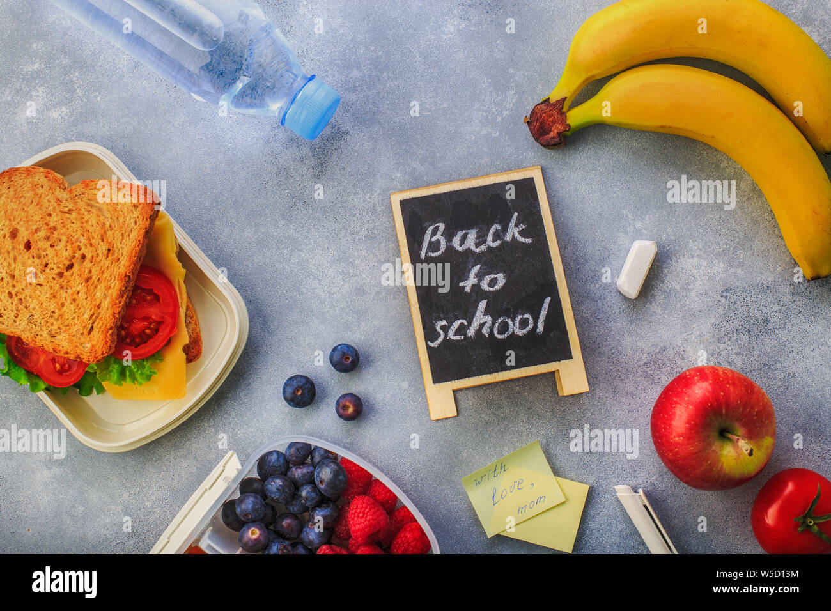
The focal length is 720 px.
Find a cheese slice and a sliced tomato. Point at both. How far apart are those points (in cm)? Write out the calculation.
Cheese slice: pixel (174, 348), depth: about 42.1 cm
Sliced tomato: pixel (148, 315), depth: about 41.9 cm
Difference in the image plane: about 2.4 cm
Depth difference = 42.1 - 41.9 = 0.2 cm
Distance = sqrt(difference in the image plane^2 + depth difference^2) = sqrt(2.4^2 + 0.2^2) = 2.4 cm
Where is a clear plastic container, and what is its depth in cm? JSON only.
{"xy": [227, 487], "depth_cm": 41.9}
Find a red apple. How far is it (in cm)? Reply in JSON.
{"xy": [713, 427], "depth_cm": 41.2}
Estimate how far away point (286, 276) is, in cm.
46.5
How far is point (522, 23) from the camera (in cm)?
46.9
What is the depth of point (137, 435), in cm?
43.8
